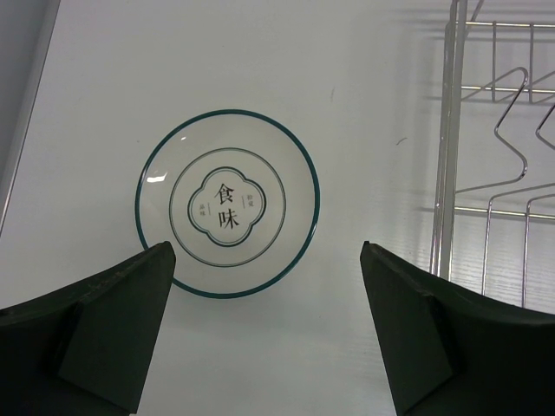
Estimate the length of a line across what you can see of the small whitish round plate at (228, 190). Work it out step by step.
True size ≈ 19.1 cm
Opposite edges: (170, 133), (288, 271)
Size in pixels = √((288 - 170)² + (271 - 133)²) = 182 px
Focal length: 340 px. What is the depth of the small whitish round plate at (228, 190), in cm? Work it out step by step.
Depth = focal length · true size / size in pixels = 340 · 19.1 / 182 = 35.7 cm
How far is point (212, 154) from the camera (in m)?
0.350
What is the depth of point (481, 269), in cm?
29.7
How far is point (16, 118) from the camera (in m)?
0.400
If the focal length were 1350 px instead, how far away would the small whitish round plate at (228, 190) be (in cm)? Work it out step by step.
Depth = focal length · true size / size in pixels = 1350 · 19.1 / 182 = 141.7 cm
